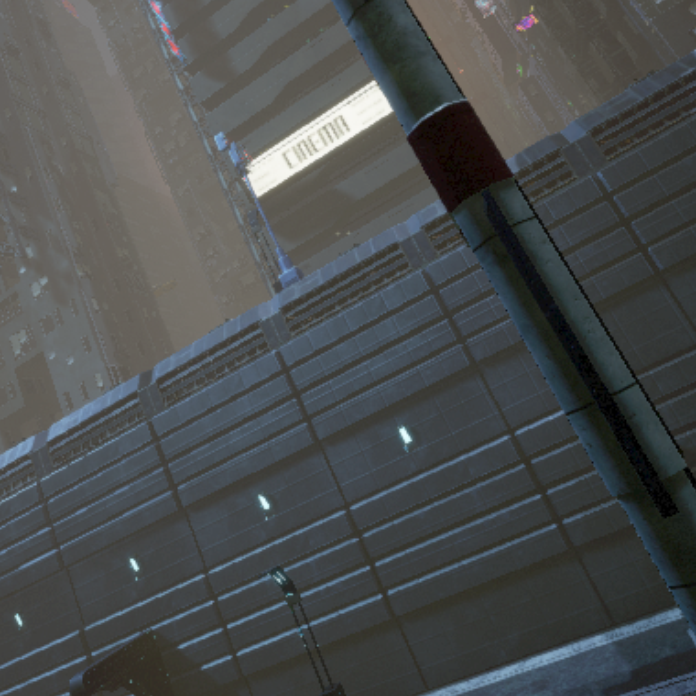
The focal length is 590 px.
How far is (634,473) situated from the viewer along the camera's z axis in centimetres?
592

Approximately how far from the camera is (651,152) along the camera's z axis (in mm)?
17627

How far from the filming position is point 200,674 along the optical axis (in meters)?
21.5

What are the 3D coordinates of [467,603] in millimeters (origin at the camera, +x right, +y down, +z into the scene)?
(3665, 7793, 19005)

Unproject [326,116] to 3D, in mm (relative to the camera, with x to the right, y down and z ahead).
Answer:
(-1248, -13410, 32639)

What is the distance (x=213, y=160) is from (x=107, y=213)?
1547 centimetres

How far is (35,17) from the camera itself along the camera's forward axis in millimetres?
54782

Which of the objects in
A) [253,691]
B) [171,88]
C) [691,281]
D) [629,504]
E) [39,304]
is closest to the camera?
[629,504]

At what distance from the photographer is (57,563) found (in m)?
23.7

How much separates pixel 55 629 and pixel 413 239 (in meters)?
20.7

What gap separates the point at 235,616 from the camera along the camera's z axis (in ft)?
69.5

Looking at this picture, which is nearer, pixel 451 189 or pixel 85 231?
pixel 451 189

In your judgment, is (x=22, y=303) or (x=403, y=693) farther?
(x=22, y=303)

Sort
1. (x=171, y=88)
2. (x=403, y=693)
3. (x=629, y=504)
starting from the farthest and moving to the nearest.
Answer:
(x=171, y=88) > (x=403, y=693) > (x=629, y=504)

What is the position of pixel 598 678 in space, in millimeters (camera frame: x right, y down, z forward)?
(6138, 8071, 15461)

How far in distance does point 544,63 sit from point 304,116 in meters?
24.4

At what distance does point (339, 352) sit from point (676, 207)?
1127 cm

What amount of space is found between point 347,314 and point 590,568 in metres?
10.7

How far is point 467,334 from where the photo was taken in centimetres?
1911

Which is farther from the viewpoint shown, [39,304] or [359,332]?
[39,304]

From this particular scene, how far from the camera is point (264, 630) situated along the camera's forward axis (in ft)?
68.3

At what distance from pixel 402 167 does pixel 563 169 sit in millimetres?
14470

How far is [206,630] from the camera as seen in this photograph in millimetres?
21746
